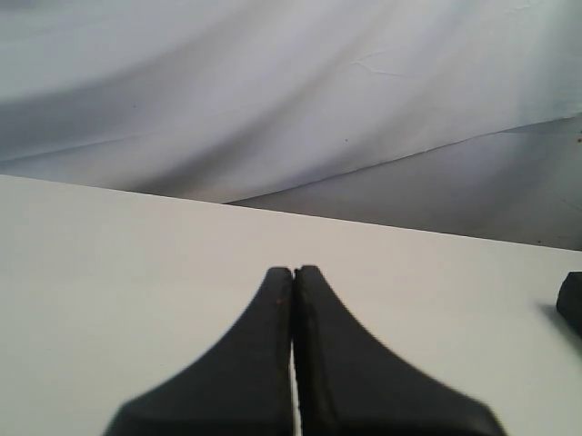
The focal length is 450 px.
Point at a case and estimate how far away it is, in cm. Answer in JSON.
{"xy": [574, 305], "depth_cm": 50.1}
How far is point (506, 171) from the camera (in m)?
0.932
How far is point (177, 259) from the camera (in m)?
0.526
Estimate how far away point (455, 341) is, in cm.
46.5
